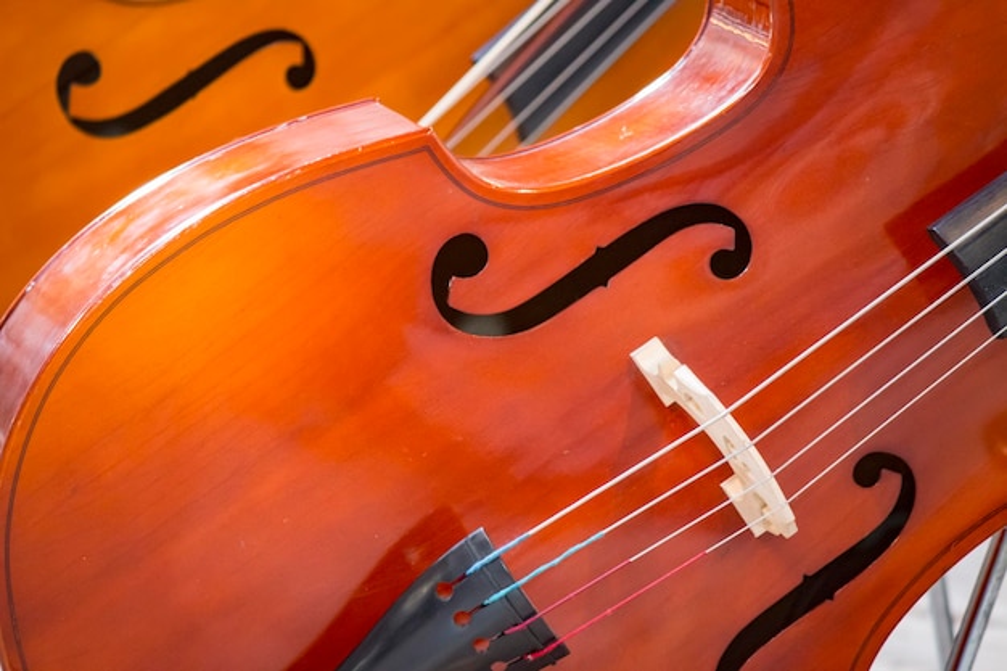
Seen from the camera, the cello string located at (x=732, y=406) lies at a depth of 0.87m.
